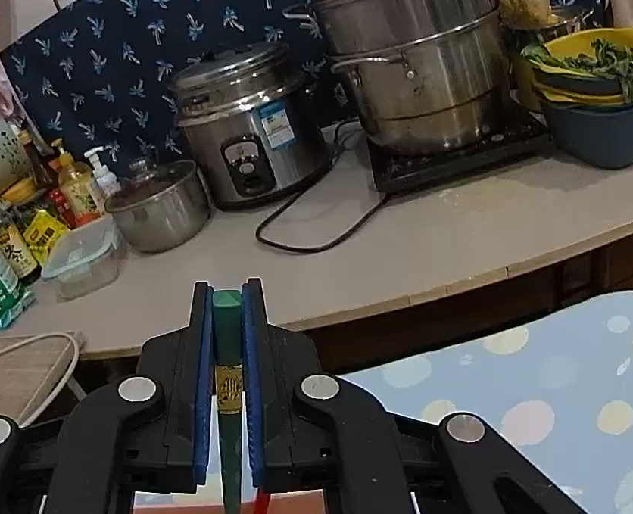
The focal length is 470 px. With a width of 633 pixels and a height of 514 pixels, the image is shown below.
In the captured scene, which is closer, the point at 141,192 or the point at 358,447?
the point at 358,447

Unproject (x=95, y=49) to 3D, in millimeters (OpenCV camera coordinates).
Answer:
(-511, -482, 935)

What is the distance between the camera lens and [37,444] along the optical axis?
0.068 metres

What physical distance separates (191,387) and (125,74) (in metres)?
1.083

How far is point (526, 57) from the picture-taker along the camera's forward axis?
0.590 m

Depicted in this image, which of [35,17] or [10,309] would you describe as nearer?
[10,309]

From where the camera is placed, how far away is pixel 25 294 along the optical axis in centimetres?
77.2

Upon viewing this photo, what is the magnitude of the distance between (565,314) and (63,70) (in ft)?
3.770

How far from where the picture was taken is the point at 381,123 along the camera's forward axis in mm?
681

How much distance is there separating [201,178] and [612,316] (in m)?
0.701

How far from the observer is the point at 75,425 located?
6.7cm

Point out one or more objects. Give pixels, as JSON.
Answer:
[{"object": "green chopstick", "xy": [228, 453]}]

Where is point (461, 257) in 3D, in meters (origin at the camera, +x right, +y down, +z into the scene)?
(0.172, 0.005, 0.538)

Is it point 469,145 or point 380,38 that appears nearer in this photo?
point 380,38

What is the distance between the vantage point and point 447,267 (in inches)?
20.94

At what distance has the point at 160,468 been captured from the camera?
68mm

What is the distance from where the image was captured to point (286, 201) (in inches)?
32.30

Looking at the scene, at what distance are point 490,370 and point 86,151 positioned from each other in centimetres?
107.9
